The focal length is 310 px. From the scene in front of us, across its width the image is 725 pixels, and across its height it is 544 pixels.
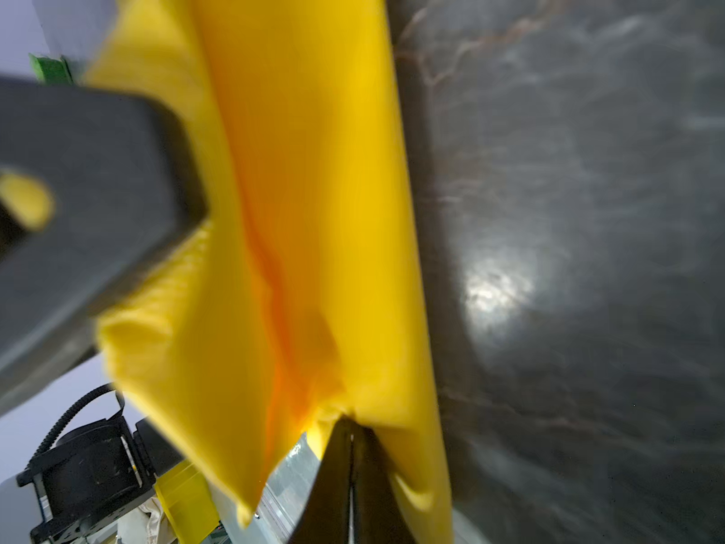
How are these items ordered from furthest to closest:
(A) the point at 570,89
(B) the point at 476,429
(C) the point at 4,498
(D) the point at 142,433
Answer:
(D) the point at 142,433 > (C) the point at 4,498 > (B) the point at 476,429 > (A) the point at 570,89

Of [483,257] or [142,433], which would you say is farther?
[142,433]

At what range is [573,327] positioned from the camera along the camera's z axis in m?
0.05

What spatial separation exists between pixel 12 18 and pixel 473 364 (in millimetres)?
645

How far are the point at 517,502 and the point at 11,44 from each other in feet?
2.16

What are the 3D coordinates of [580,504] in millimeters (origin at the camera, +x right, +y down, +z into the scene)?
(40, 40, 59)

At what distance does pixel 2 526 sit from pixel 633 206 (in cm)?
42.7

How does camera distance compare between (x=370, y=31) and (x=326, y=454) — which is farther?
(x=326, y=454)

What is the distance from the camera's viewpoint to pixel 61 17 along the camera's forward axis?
0.26m

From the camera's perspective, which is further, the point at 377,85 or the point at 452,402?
the point at 452,402

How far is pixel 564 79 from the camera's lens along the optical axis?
0.131ft

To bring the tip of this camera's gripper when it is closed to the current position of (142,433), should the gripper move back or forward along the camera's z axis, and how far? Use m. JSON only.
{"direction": "forward", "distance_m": 0.227}

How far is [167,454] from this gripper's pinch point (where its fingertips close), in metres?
0.34

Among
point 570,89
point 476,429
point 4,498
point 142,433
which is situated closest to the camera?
point 570,89

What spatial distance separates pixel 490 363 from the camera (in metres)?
0.06

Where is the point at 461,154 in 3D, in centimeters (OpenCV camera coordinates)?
(1.7, -1.9, 5.2)

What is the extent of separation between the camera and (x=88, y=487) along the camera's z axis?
0.27m

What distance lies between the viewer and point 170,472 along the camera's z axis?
34.2 cm

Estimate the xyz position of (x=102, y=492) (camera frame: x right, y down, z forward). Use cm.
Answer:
(-23.5, 18.6, 27.3)

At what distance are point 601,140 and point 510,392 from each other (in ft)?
0.14

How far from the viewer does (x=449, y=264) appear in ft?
0.20

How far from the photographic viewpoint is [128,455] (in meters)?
0.30

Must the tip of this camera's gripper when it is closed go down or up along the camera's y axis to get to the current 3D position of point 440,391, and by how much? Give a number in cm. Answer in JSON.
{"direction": "up", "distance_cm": 2.0}

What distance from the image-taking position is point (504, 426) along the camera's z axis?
0.215 feet

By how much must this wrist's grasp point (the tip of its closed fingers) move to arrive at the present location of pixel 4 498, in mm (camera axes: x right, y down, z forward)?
(-293, 128, 153)

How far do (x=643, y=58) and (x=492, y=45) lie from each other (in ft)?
0.06

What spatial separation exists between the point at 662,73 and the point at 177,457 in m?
0.44
